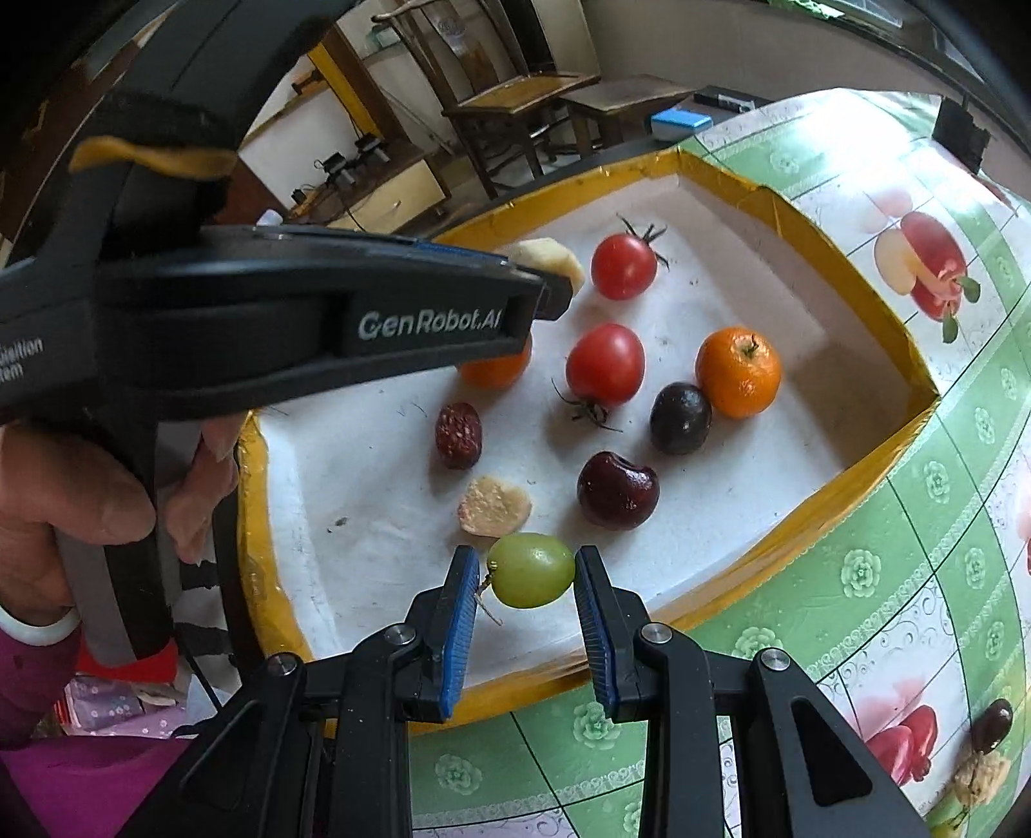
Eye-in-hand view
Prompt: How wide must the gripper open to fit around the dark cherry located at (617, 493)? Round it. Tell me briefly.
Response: Roughly 1 inch.

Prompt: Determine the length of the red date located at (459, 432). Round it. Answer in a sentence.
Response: My estimate is 1 inch.

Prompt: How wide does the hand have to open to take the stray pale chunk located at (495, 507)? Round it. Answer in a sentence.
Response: I'd put it at 1 inch.

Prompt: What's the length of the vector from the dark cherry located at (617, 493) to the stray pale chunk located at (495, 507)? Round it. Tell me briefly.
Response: About 2 inches, straight-line.

